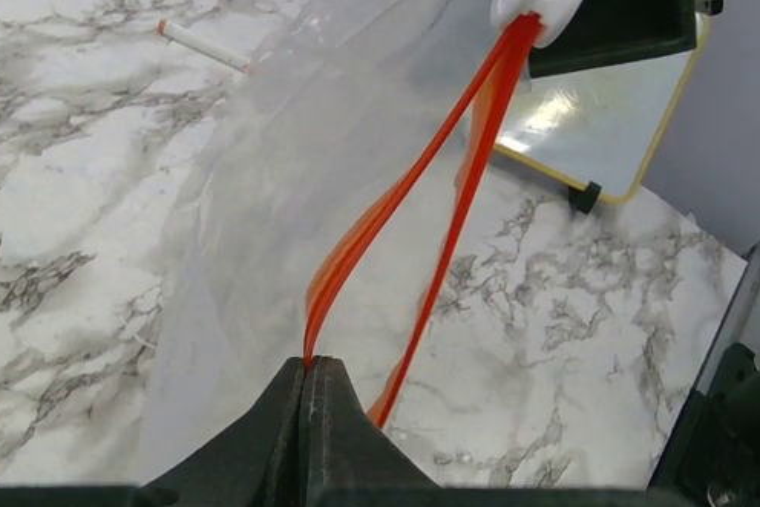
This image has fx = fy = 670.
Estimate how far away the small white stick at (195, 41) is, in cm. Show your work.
True size ≈ 9.1 cm
Endpoints: (158, 24), (247, 65)
Apparent size = √((247 − 158)² + (65 − 24)²) = 98 px
Distance from the camera = focal length × true size ÷ apparent size = 670 × 9.1 ÷ 98 = 62.2 cm
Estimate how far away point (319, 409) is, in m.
0.109
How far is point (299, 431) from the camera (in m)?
0.101
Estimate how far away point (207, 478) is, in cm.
8.0
